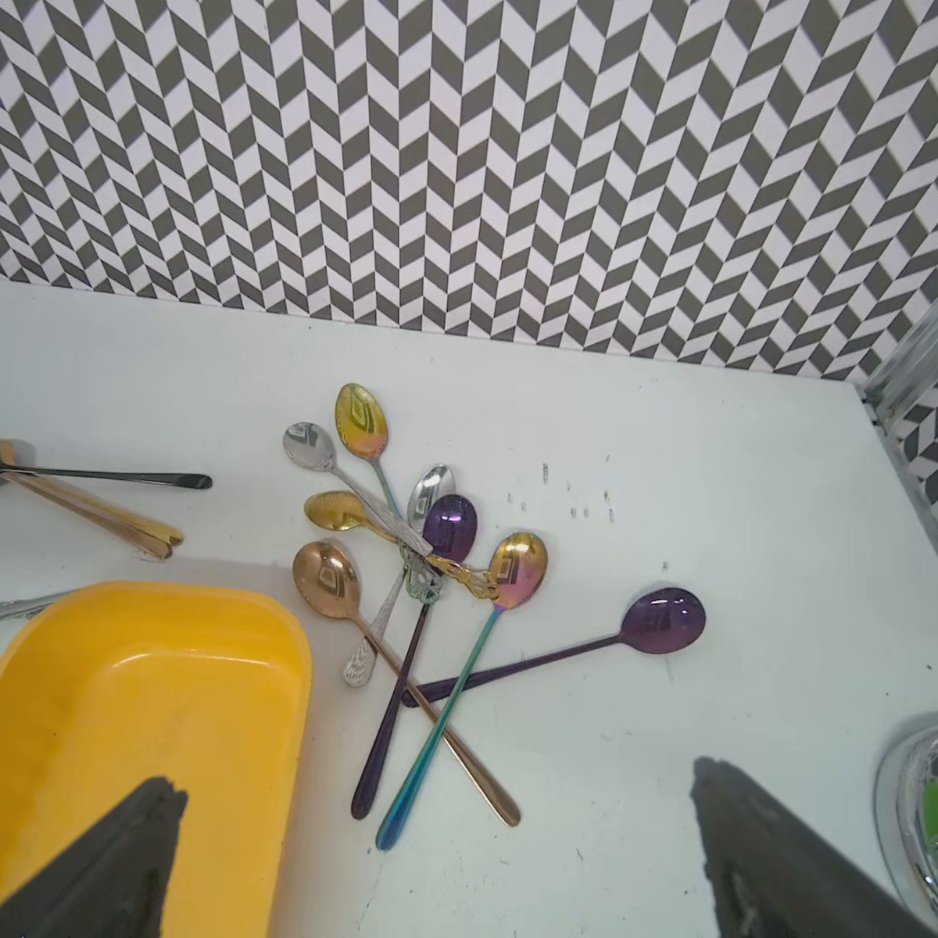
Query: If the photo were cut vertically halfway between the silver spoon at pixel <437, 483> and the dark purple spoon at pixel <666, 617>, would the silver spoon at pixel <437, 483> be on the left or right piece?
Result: Left.
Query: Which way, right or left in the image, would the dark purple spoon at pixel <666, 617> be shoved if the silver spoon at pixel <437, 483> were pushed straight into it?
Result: Right.
